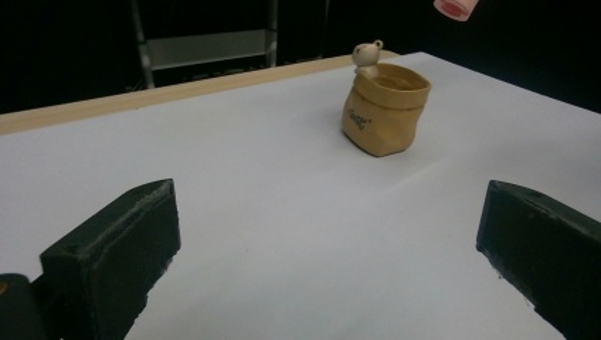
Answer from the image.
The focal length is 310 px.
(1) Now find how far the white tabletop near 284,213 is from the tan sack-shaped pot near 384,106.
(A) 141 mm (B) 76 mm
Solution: A
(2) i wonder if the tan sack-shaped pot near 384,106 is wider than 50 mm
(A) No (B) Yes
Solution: B
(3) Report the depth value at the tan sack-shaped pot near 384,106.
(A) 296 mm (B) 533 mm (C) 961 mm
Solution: A
